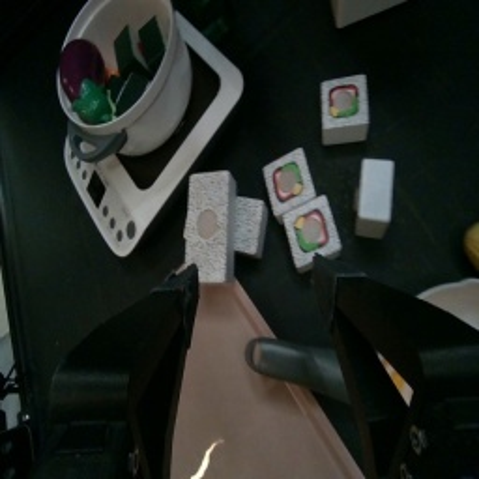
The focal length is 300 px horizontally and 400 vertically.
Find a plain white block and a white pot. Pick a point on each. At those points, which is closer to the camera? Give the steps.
Plain white block: pixel (375, 195), depth ≈ 22.0 cm
White pot: pixel (122, 68), depth ≈ 27.5 cm
Depths: 22.0 < 27.5
Closer: plain white block
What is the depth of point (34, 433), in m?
0.293
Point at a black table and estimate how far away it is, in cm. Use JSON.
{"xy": [403, 47], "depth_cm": 27.2}
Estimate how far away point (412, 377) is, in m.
0.075
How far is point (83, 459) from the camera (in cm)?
6.5
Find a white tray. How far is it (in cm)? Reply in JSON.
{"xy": [178, 143], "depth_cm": 29.6}
